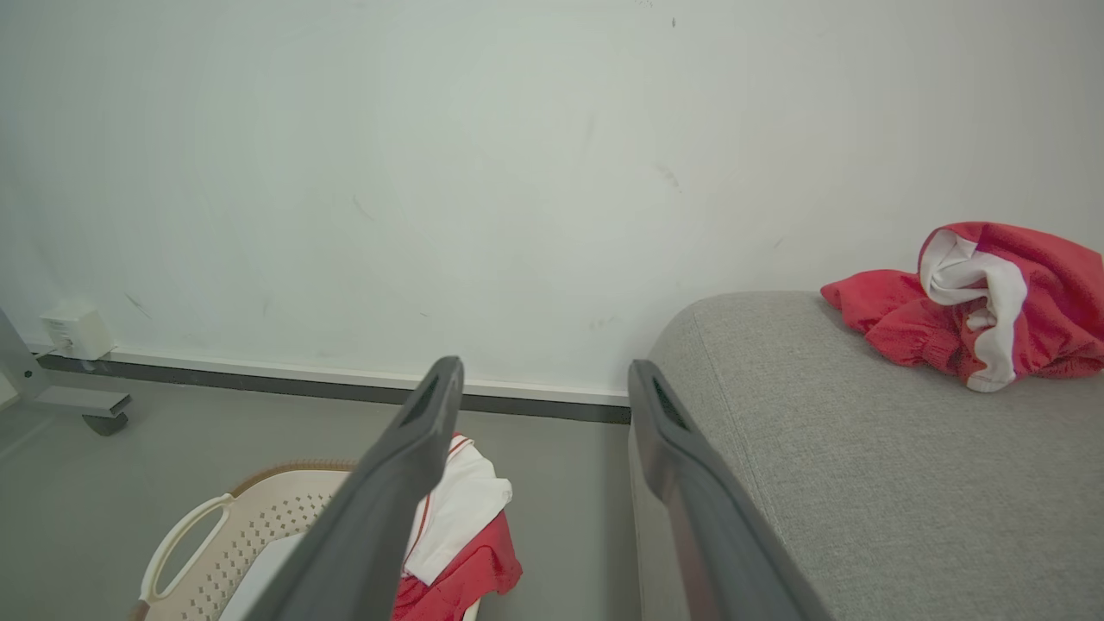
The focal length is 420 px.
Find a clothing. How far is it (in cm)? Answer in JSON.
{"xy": [994, 313], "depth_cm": 25.2}
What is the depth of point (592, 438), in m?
0.745
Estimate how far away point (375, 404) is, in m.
0.801
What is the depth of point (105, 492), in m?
0.615
